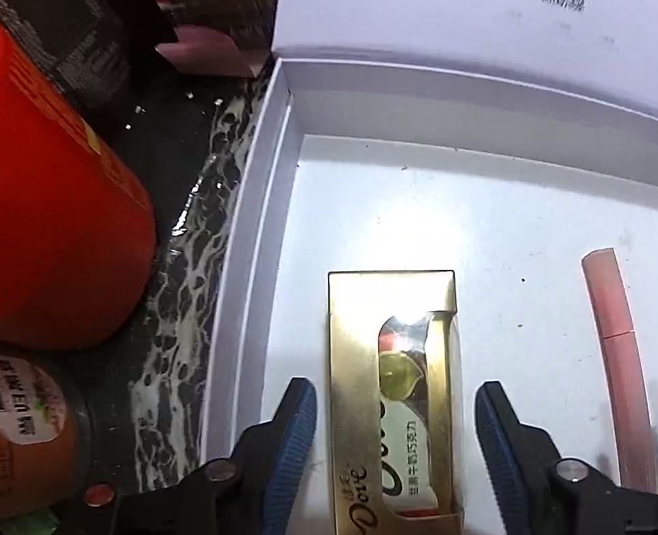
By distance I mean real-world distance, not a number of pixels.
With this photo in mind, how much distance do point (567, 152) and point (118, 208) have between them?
20.3 centimetres

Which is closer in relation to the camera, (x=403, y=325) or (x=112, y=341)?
(x=403, y=325)

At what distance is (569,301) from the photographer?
0.553 ft

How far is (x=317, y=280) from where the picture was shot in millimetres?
182

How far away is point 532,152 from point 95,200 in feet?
0.63

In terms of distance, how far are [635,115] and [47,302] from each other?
0.804 feet

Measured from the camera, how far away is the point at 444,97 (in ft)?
0.52

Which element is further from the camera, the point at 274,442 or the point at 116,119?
the point at 116,119

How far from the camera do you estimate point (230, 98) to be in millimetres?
218

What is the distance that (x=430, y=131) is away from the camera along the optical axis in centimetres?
18.2

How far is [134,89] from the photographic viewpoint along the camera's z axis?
0.684 feet

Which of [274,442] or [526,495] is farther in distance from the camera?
[274,442]

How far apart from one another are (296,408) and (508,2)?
0.522 feet

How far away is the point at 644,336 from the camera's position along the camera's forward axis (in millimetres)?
160

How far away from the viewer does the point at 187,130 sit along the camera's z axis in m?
0.21

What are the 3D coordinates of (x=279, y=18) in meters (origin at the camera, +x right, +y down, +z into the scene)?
(-0.022, -0.096, 0.143)

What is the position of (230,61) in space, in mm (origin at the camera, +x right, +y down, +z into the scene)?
(-56, -110, 204)

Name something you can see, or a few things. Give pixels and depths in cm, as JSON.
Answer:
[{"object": "gold chocolate box", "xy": [394, 413], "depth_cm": 12.8}]
